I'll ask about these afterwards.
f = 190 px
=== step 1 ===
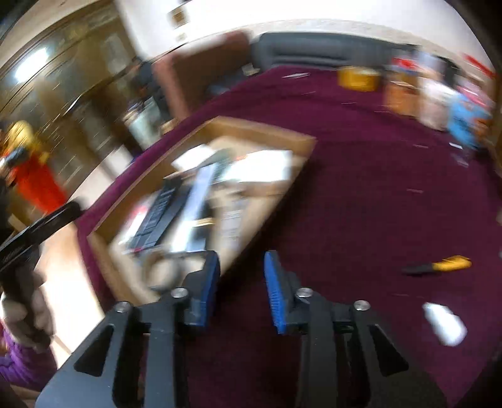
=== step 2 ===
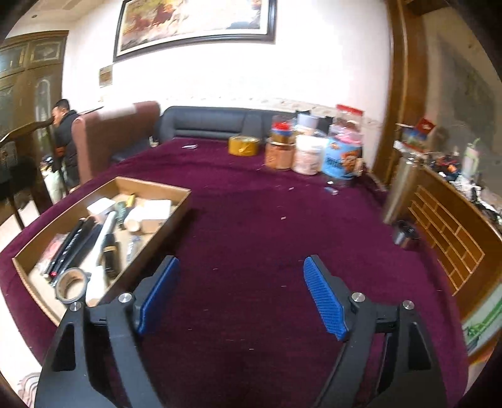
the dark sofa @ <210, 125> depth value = 60.6 inches
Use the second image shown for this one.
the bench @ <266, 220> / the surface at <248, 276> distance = 5.2 inches
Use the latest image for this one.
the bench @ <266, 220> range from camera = 13.7 inches
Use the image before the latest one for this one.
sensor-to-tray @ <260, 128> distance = 11.2 inches
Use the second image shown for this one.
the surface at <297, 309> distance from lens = 7.8 inches
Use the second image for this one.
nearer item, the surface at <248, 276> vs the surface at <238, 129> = the surface at <248, 276>
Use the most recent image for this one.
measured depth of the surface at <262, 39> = 49.8 inches
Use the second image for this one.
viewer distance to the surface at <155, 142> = 62.7 inches
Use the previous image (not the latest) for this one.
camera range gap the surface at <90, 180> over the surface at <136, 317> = 77.8 inches
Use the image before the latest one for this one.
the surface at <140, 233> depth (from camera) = 9.3 inches
